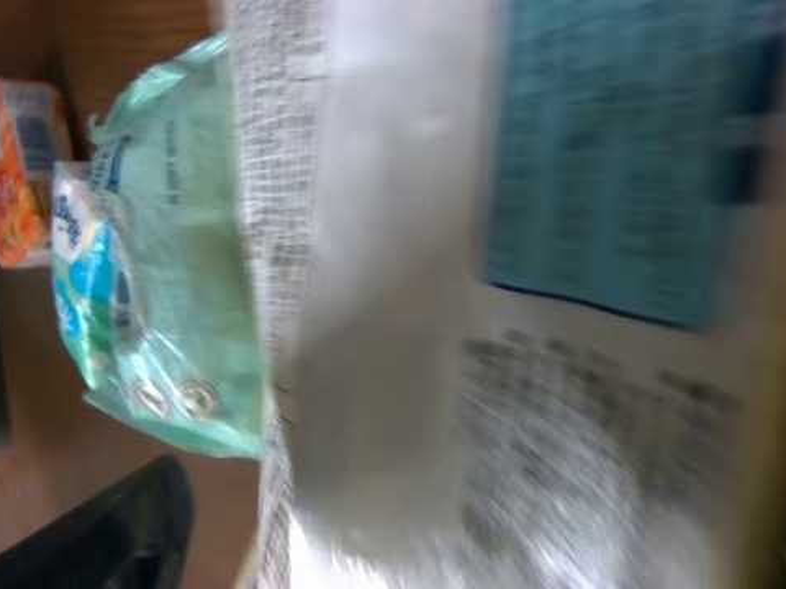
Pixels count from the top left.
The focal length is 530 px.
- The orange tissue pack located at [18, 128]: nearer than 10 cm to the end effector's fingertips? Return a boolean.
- False
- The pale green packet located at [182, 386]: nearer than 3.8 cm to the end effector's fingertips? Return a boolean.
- False
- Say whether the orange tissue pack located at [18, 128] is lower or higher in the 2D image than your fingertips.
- Higher
